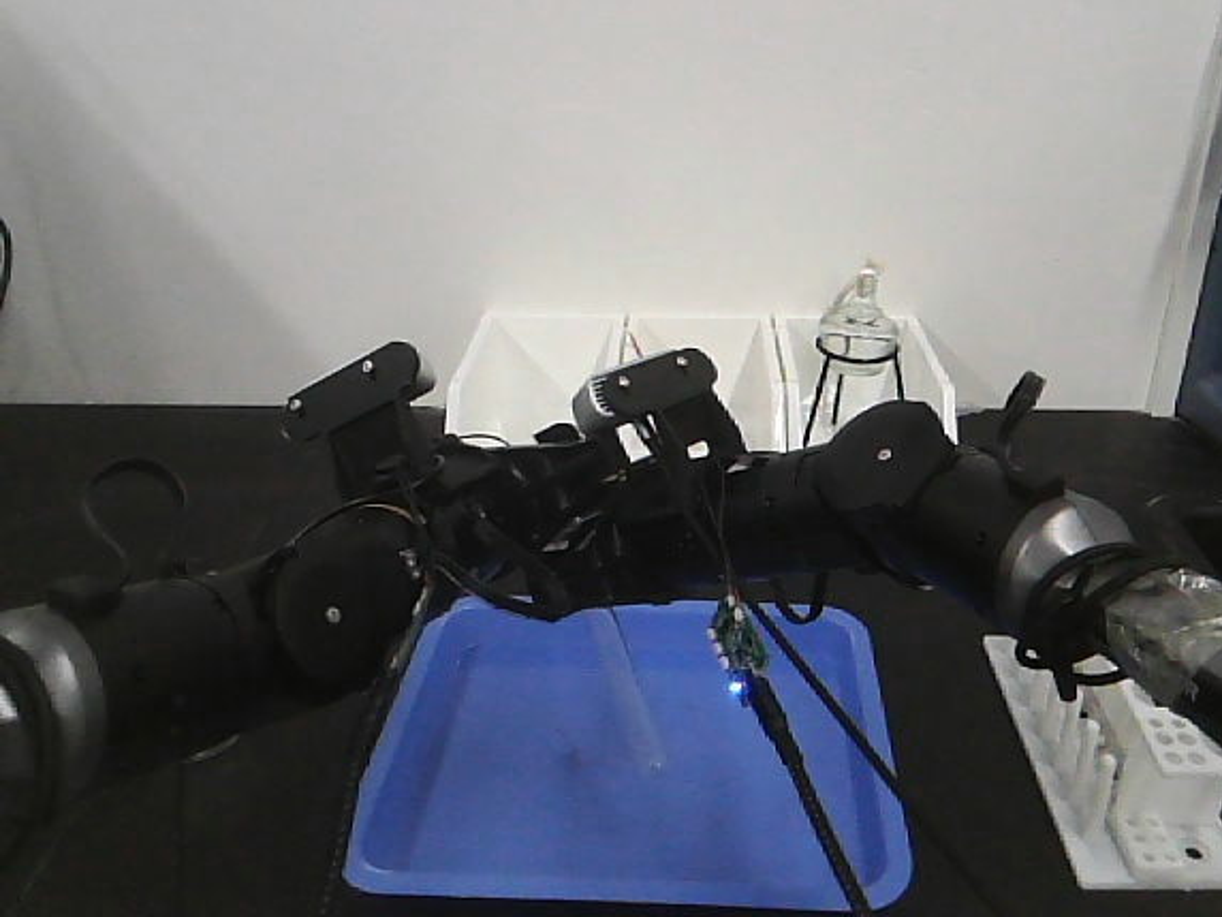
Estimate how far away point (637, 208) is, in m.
1.092
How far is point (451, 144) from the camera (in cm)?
106.1
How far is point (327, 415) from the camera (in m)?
0.483
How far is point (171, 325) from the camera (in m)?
1.155
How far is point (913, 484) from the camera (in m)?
0.404
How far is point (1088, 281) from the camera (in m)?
1.128
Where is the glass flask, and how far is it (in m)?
(859, 336), 1.027 m
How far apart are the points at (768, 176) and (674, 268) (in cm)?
13.9
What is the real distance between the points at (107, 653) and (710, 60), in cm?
86.1
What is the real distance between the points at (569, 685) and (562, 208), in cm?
52.0
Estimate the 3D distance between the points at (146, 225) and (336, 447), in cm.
77.8
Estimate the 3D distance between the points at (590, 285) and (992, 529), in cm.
80.4
